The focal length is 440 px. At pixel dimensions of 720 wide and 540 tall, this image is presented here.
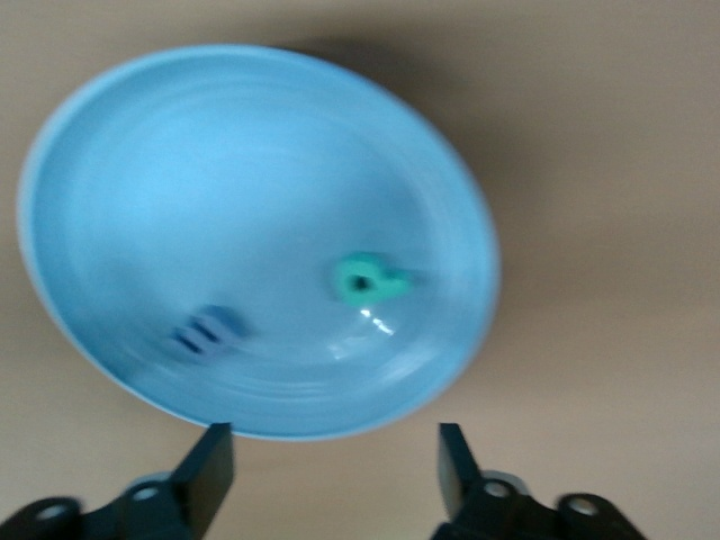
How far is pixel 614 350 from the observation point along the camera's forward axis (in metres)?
0.24

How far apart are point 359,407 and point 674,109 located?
0.20 meters

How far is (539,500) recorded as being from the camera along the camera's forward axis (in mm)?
317

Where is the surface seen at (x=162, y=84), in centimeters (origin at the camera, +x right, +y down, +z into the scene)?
(-7.0, -6.7, 15.2)

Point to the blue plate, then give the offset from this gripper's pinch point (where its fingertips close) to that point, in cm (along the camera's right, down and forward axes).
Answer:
(134, 146), offset (-7.9, -11.2, 0.5)

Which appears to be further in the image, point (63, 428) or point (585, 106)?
point (63, 428)

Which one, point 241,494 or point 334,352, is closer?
point 334,352

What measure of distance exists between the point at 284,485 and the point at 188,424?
0.08m

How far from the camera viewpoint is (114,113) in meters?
0.16

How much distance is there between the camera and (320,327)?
223 mm

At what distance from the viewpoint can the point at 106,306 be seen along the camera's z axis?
0.676ft

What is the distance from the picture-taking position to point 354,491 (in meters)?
0.31

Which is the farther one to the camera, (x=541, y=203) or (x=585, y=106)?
(x=541, y=203)

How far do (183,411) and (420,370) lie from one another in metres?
0.13

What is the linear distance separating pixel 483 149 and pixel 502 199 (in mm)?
25

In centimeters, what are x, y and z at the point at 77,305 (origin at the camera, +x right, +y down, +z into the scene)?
(-13.2, 1.4, 19.9)

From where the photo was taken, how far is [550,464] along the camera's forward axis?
0.965ft

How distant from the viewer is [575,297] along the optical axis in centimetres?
22.0
